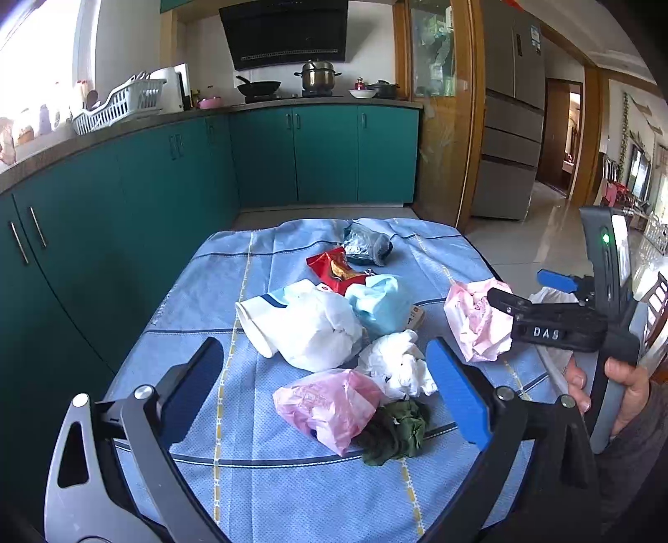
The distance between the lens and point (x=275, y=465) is 0.170 meters.
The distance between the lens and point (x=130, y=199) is 0.616 meters.
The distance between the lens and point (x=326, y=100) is 1.399 meters.
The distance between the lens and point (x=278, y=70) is 1.609 meters.
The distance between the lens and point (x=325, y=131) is 1.525 meters.
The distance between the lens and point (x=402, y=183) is 1.755 meters.
